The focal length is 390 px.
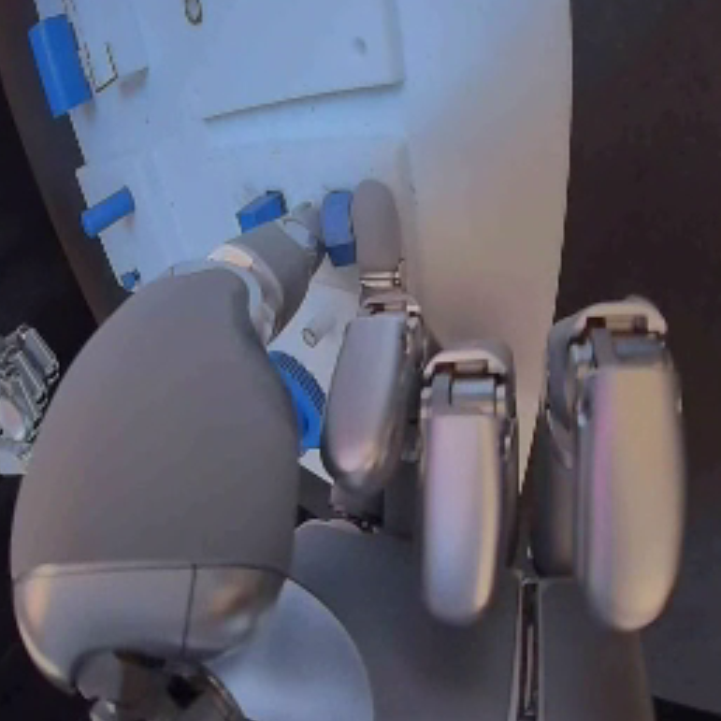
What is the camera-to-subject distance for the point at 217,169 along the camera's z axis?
7.04 inches

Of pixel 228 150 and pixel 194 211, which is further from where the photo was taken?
pixel 194 211

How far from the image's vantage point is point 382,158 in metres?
0.13

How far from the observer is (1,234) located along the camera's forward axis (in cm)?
66.9

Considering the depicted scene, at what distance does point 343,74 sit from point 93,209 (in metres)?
0.20

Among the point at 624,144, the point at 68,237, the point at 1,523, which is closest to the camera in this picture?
the point at 624,144

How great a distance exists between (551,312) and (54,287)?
111.1 cm

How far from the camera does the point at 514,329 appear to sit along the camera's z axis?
5.43 inches

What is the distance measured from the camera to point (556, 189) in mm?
104

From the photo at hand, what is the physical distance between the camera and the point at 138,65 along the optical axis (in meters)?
0.16

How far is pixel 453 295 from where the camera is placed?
145mm

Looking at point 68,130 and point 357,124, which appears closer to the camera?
point 357,124

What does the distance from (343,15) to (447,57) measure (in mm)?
35

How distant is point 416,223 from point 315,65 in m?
0.06

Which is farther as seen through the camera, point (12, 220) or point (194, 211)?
point (12, 220)

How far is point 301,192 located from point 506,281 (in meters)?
0.09

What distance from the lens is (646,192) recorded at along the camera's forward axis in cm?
9.1

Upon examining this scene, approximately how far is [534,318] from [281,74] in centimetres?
11.8

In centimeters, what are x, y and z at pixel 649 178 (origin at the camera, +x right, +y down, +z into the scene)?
(8.6, -3.9, 8.9)

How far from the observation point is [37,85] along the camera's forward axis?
0.29m

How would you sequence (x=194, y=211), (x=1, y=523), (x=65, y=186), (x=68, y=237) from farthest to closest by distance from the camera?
(x=1, y=523) > (x=68, y=237) > (x=65, y=186) > (x=194, y=211)

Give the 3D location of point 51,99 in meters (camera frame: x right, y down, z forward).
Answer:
(-0.228, -0.152, 0.194)

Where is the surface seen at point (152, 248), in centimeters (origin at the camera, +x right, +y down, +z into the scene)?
(-15.6, -6.6, 25.3)
